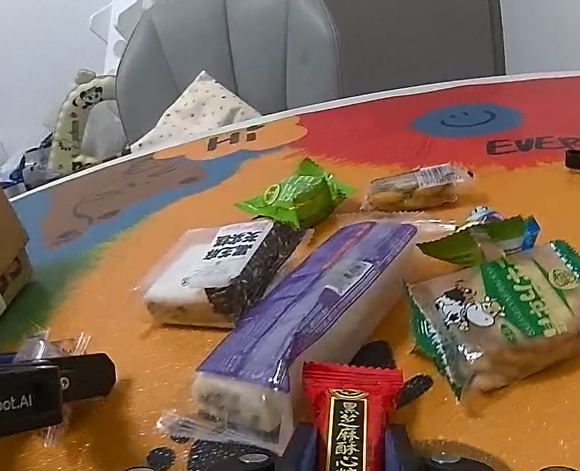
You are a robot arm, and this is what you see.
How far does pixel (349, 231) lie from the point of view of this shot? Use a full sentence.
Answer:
The distance between the lens and pixel (349, 231) is 23.7 cm.
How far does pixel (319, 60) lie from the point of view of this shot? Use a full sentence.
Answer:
The distance between the lens and pixel (319, 60) is 94.2 cm.
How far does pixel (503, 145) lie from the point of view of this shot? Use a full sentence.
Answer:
The distance between the lens and pixel (503, 145) is 35.8 cm.
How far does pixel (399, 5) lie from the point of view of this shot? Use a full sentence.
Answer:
The distance between the lens and pixel (399, 5) is 177.9 cm.
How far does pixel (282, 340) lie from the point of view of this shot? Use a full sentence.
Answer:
The distance between the lens and pixel (282, 340) is 18.3 cm.
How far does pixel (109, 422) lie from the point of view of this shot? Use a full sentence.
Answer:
The distance between the lens and pixel (109, 422) is 20.6 cm.
